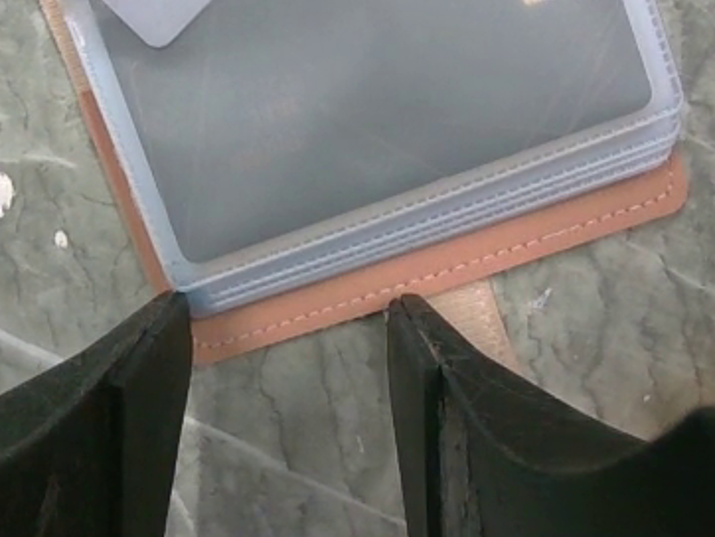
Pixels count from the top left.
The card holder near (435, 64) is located 5.1 centimeters from the end effector's fingertips.
